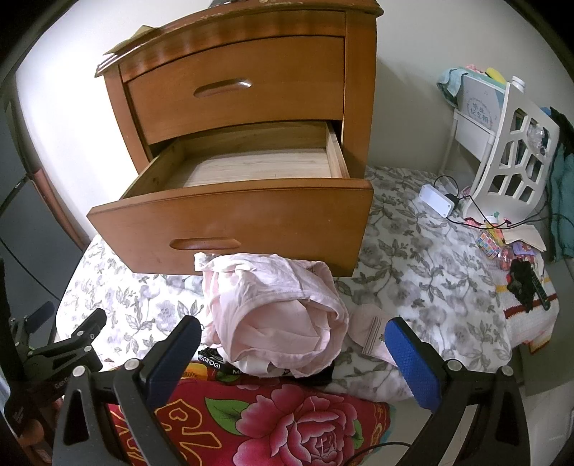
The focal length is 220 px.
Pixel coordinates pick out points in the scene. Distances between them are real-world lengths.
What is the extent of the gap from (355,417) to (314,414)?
0.068m

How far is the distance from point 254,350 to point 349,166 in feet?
1.104

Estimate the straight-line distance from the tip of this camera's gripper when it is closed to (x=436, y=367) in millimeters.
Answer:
87

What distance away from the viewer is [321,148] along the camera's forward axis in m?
0.447

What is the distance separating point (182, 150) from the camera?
0.442m

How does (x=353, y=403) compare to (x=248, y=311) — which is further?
(x=353, y=403)

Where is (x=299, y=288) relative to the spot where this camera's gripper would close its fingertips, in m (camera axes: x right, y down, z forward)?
(0.006, -0.003, 0.075)

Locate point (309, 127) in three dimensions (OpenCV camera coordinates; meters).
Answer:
(0.039, -0.265, 0.412)

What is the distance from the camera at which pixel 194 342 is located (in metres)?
0.094

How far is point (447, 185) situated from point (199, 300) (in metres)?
0.858

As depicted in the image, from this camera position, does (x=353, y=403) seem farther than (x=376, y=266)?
No

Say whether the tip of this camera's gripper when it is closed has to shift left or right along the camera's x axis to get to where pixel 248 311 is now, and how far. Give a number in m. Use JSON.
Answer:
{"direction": "left", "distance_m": 0.038}

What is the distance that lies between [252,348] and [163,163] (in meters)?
0.409

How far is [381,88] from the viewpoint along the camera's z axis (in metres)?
0.506

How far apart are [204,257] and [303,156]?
0.304 m

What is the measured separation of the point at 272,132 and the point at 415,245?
0.423 m

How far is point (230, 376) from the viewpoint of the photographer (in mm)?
236

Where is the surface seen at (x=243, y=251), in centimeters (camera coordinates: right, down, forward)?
(-5.8, -0.2, 26.2)

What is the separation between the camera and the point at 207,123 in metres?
0.314

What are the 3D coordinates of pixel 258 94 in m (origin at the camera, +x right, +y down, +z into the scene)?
(-0.051, -0.249, 0.278)

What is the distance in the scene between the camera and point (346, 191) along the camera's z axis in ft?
0.626

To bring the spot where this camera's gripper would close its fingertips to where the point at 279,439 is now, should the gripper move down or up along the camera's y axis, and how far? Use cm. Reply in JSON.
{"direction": "down", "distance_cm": 13.0}

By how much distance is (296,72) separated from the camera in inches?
9.77

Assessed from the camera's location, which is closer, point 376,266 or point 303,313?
point 303,313

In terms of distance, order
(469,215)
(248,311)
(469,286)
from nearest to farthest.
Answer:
(248,311)
(469,286)
(469,215)

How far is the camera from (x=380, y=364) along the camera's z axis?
1.051 ft

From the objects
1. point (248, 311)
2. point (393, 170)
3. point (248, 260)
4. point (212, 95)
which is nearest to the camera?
point (248, 311)
